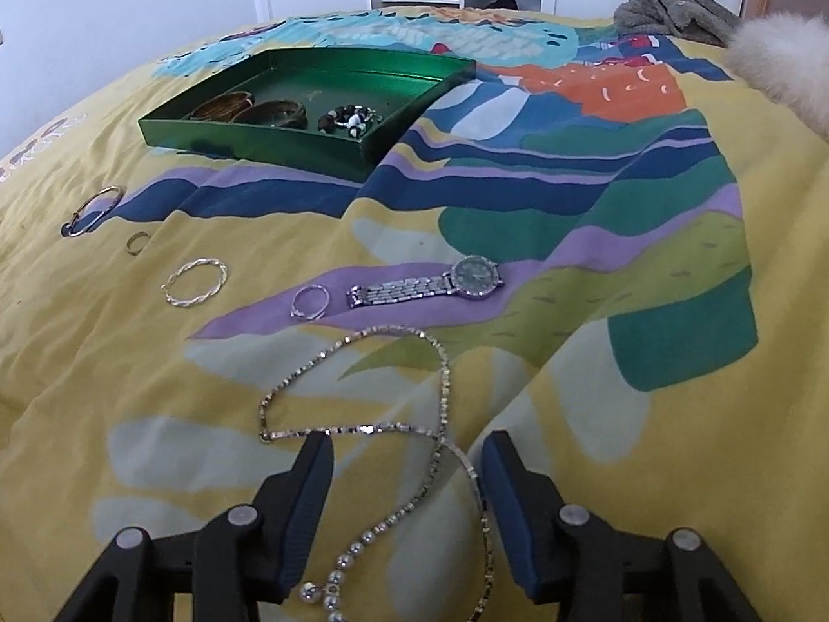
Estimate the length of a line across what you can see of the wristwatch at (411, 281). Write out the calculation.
True size ≈ 7.0 cm
Edges: (356, 285), (500, 275)
Apparent size = √((500 − 356)² + (285 − 275)²) = 144 px
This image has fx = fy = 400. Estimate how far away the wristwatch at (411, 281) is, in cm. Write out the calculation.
Distance = focal length × true size / apparent size = 400 × 7.0 / 144 = 19.4 cm
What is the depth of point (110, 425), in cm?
14.3
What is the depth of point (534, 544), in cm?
7.0
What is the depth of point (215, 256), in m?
0.212
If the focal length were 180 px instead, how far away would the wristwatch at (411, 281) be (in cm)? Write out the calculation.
Distance = focal length × true size / apparent size = 180 × 7.0 / 144 = 8.8 cm
